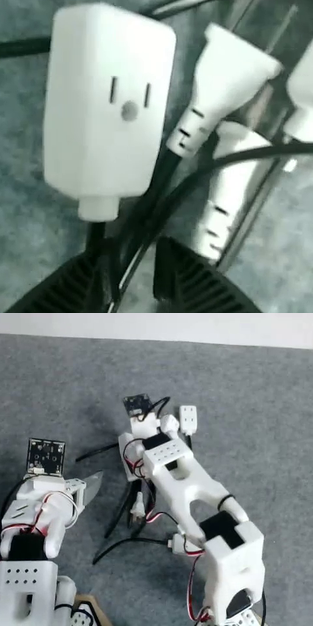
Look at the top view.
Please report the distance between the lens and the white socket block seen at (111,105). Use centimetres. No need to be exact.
Around 10 cm.
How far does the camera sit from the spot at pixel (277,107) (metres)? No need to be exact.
Around 0.12 m.
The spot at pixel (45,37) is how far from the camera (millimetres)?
Around 122 mm.
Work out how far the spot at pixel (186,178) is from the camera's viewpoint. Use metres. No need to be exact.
Around 0.12 m.
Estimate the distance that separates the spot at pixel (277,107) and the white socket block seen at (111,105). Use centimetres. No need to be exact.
Around 5 cm.
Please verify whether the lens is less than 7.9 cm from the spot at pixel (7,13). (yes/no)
No.
